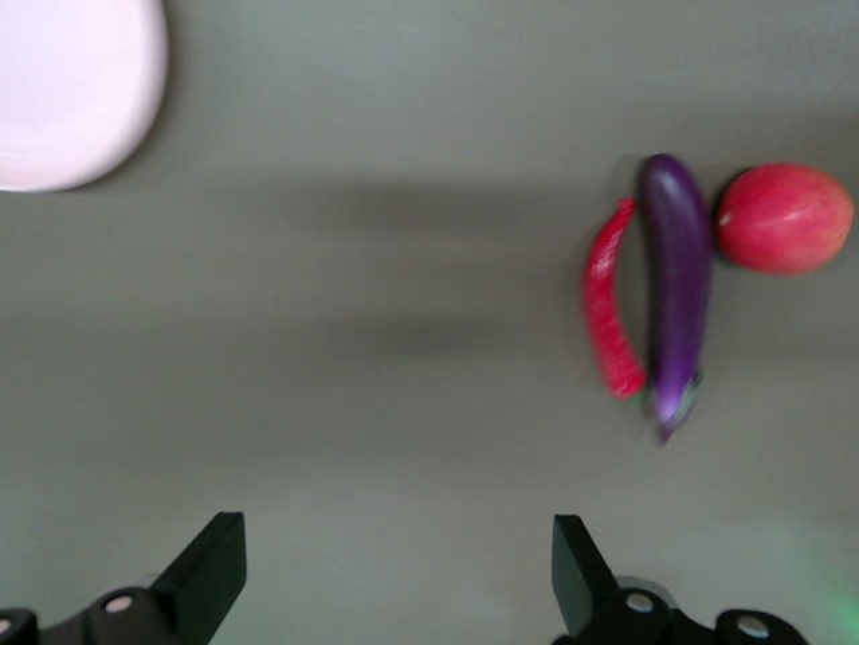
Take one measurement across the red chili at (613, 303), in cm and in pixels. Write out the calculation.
True size ≈ 13.8 cm
Opposite edges: (608, 222), (619, 396)
Size in pixels = √((619 − 608)² + (396 − 222)²) = 174 px
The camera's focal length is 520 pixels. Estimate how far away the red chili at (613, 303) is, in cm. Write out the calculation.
Depth = focal length × true size / size in pixels = 520 × 13.8 / 174 = 41.2 cm
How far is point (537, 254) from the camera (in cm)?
38.9
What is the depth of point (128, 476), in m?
0.431
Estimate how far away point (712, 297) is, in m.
0.417
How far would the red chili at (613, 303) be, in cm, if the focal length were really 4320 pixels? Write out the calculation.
Depth = focal length × true size / size in pixels = 4320 × 13.8 / 174 = 342.6 cm
